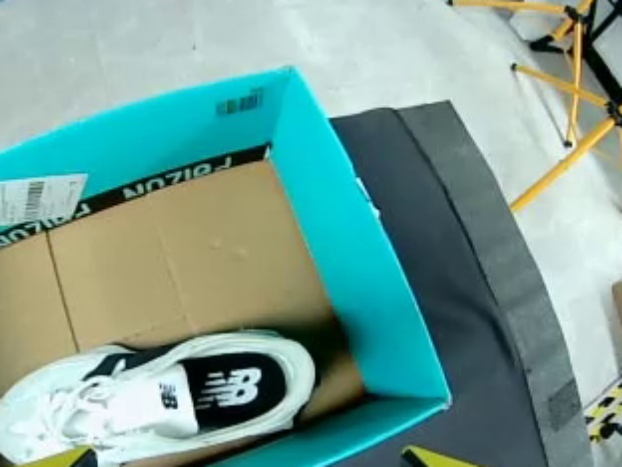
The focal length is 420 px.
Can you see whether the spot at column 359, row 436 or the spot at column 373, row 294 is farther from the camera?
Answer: the spot at column 373, row 294
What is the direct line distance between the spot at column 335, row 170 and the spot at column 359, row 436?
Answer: 0.19 m
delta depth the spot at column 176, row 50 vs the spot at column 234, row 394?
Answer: 1.16 m
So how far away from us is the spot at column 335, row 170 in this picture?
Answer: 0.32 m
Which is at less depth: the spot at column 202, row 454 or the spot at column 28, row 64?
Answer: the spot at column 202, row 454
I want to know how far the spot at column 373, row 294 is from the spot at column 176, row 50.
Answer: 1.50 m
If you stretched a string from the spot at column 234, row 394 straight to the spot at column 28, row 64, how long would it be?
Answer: 1.71 m
